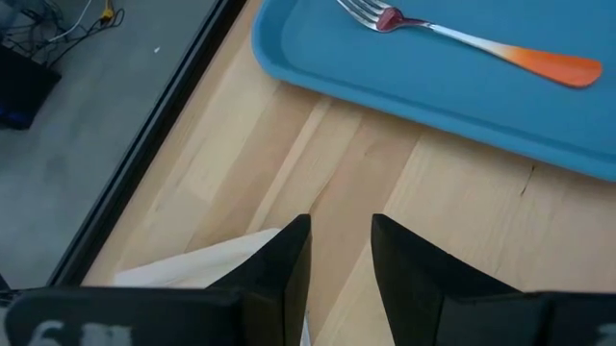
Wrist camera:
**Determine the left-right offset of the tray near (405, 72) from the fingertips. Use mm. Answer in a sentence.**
Lining my fingers up with the tray near (405, 72) takes a sideways move of 66 mm to the right.

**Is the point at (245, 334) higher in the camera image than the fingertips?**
No.

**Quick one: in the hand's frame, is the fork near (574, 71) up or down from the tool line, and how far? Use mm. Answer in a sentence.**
For the arm to point straight at the fork near (574, 71), its up/down shift in the tool frame is 51 mm up.

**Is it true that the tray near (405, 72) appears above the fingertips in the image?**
Yes.

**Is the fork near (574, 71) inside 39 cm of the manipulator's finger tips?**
yes

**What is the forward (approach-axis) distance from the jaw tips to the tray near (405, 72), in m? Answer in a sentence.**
Looking down the gripper's axis, the fingertips are behind the tray near (405, 72) by 0.169 m.

